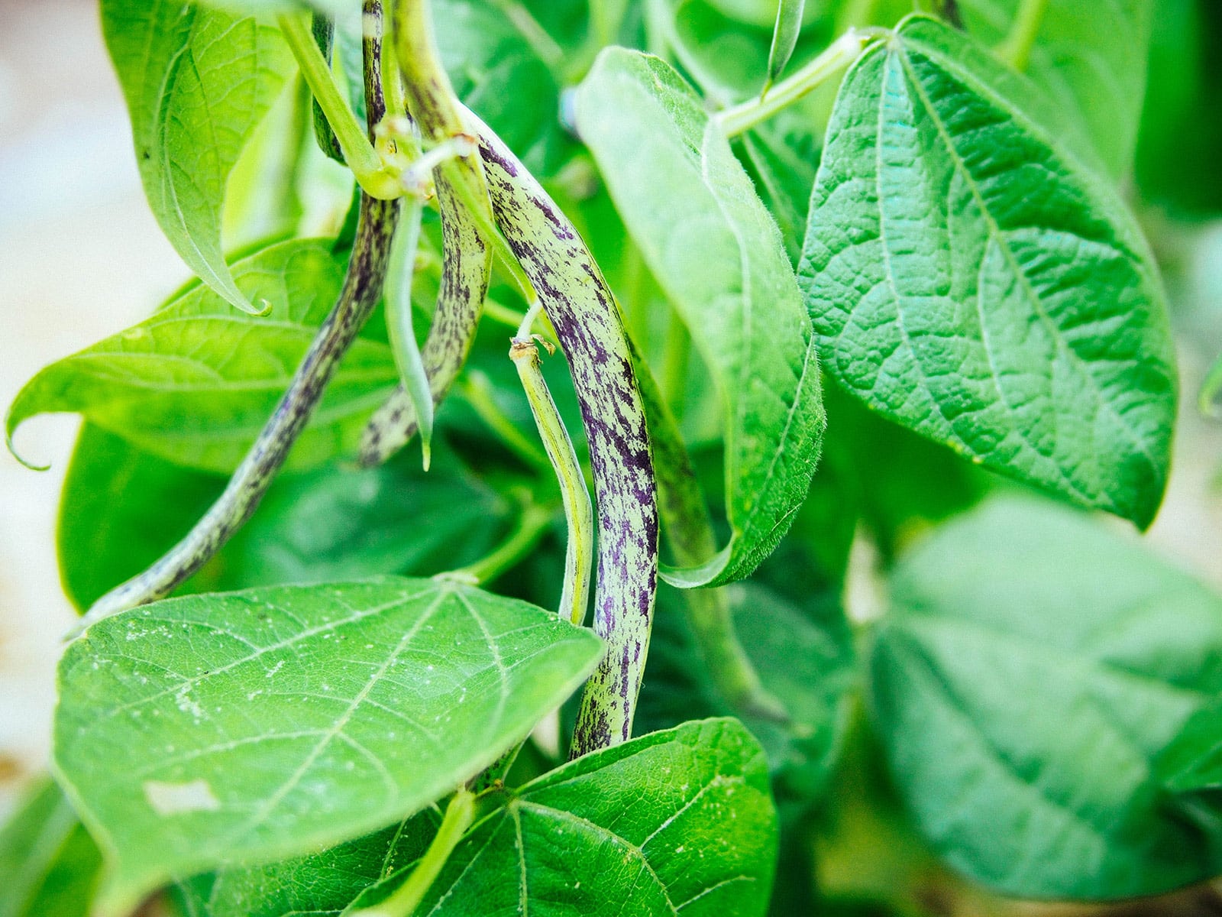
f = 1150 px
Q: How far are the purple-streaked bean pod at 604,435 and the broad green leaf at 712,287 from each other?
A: Looks like 0.051m.
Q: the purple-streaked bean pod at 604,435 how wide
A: Approximately 0.011m.
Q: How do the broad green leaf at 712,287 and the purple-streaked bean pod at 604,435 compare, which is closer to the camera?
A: Going with the broad green leaf.
